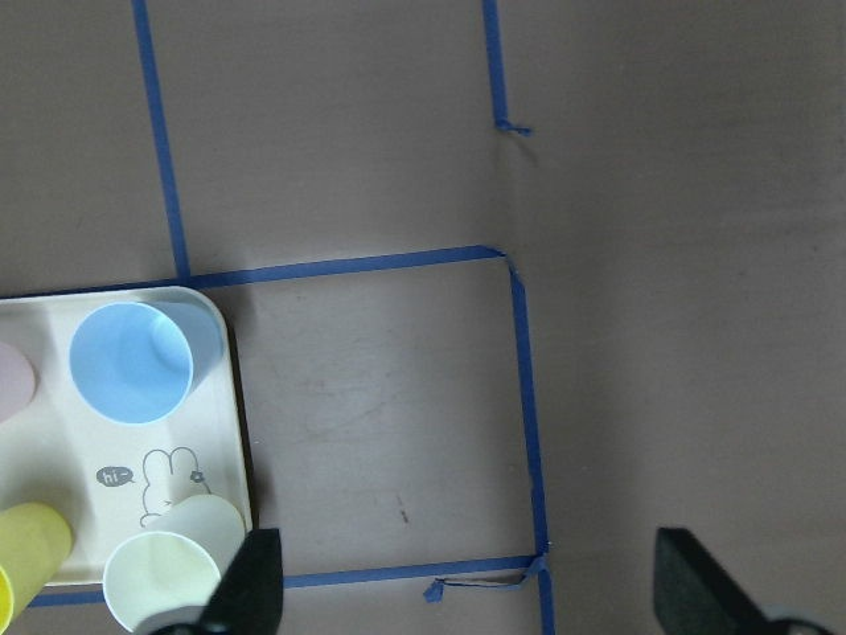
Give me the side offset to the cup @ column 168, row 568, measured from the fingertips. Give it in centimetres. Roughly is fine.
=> Roughly 20 centimetres to the left.
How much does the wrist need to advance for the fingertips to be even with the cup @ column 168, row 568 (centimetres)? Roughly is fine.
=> Approx. 27 centimetres.
